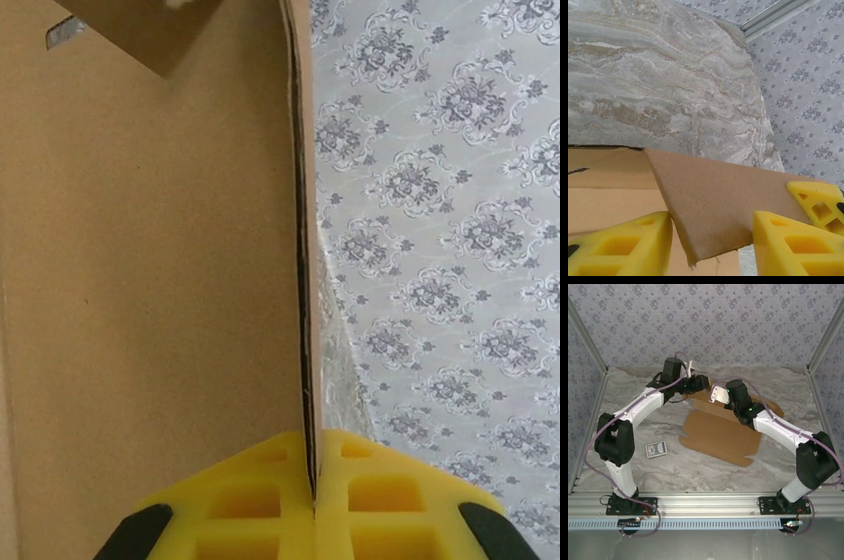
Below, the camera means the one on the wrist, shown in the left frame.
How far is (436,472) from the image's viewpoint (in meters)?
0.071

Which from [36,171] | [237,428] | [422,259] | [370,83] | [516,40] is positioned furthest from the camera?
[422,259]

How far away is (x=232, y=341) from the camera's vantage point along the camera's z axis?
0.426 ft

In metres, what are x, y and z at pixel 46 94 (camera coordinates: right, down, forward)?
(-0.088, -0.070, 0.177)

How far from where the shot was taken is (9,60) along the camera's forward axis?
19.1cm

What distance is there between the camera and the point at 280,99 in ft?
0.365

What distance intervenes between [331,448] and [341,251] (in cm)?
41.9

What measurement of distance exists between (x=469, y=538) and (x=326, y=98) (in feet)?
1.402

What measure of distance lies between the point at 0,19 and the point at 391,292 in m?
0.388

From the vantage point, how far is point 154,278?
0.486ft

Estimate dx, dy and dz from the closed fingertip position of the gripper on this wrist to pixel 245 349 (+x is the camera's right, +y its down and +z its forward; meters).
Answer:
(-0.016, -0.016, 0.034)

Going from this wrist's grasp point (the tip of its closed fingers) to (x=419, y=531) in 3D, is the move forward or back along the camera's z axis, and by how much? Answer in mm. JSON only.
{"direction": "back", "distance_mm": 36}

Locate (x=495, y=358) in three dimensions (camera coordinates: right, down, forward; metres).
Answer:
(0.217, 0.080, 0.446)

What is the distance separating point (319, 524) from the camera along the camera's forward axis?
0.059 meters

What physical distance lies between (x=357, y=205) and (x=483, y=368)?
212mm

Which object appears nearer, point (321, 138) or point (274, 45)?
point (274, 45)

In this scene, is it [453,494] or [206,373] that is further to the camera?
[206,373]

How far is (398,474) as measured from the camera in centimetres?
7.1

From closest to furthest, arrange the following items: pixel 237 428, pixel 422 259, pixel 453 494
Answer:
pixel 453 494 → pixel 237 428 → pixel 422 259

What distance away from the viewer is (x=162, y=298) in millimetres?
147

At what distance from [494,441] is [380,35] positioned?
16.86 inches

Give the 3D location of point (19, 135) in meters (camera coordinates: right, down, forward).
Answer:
(-0.106, -0.059, 0.192)

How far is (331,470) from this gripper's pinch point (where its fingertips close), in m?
0.021

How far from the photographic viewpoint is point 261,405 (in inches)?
4.87

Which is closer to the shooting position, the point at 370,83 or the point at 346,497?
the point at 346,497

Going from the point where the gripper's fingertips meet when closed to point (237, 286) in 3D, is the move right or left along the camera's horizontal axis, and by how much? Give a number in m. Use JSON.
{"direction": "left", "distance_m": 0.019}

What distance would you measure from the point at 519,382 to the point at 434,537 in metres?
0.449
